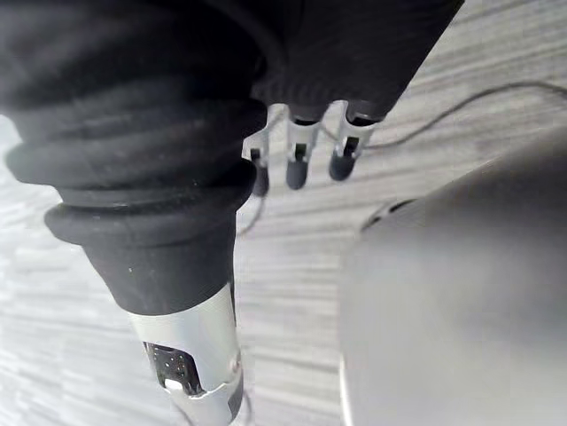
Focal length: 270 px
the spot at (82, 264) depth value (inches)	42.4
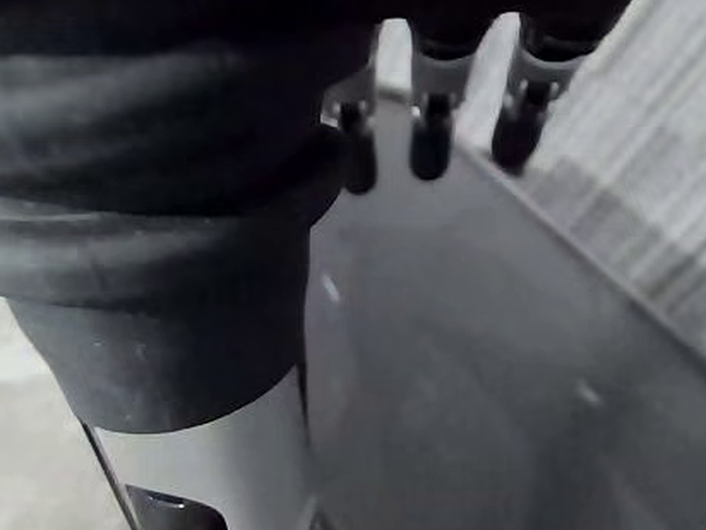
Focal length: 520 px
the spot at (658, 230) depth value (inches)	22.1
